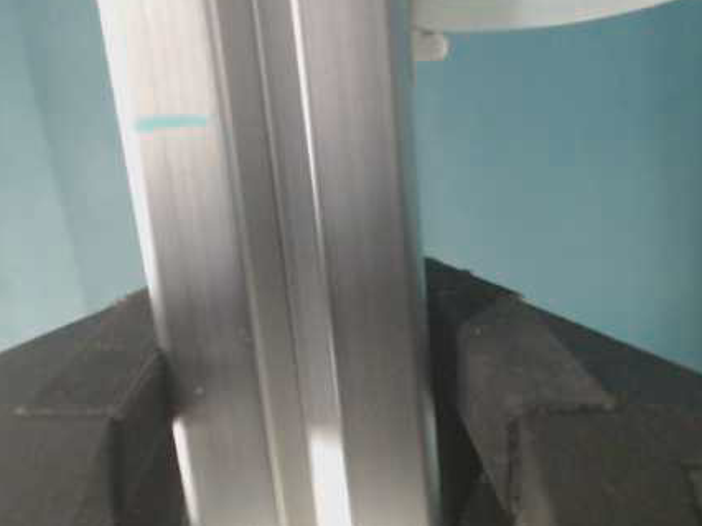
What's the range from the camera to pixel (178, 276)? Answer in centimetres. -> Somewhere near 11 cm.
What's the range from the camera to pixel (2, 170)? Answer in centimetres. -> Somewhere near 51 cm.
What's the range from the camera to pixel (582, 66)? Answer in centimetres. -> Somewhere near 48 cm.
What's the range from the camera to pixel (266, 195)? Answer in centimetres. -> Somewhere near 11 cm.
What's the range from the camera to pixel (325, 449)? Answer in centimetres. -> Somewhere near 12 cm.
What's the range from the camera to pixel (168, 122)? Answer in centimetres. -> Somewhere near 10 cm.
